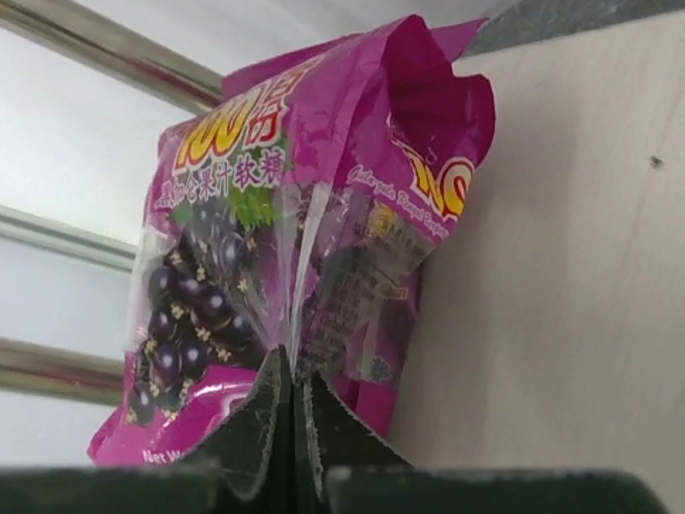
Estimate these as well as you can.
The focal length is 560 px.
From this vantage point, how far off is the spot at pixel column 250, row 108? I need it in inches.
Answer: It's 6.5 inches away.
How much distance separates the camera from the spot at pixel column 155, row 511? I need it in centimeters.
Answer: 3.1 centimeters, roughly.
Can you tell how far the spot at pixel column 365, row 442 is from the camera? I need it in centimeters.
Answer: Around 8.6 centimeters.
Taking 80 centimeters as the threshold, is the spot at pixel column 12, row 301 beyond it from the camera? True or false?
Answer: False.
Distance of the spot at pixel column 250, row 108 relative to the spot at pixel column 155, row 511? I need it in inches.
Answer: Straight line: 5.8 inches.
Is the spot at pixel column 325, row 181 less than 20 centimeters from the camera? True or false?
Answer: True.
